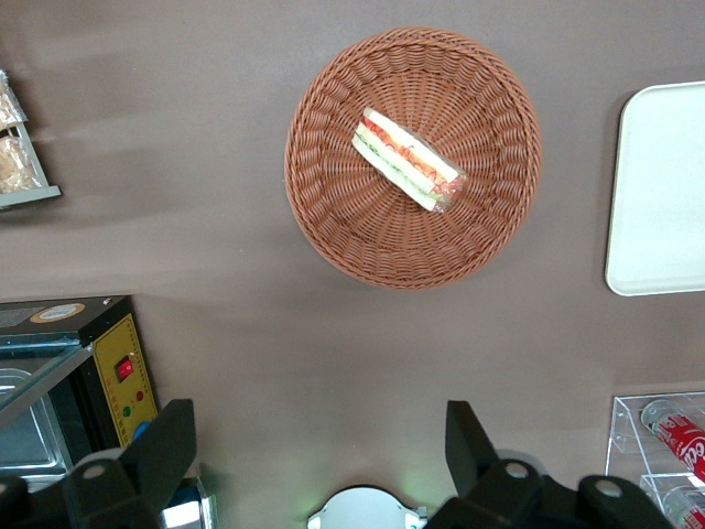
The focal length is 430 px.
The sandwich lies to the gripper's right.
For the jaws to point directly at the sandwich, the camera frame direction is up.
Ignoring sideways offset, the sandwich is ahead of the fingertips along the approach axis by 310 mm.
